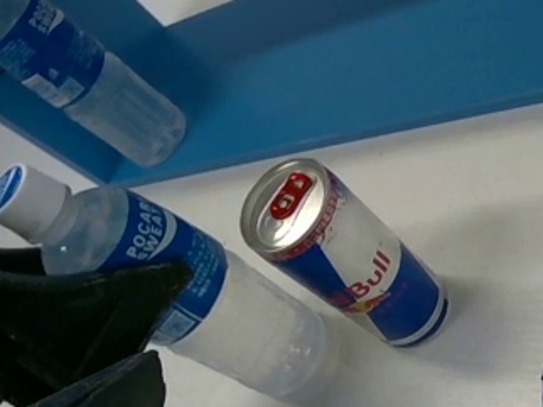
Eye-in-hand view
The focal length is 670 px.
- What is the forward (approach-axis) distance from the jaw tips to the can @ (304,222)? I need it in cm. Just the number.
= 13.6
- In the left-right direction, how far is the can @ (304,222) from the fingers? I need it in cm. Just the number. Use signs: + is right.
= -2.7
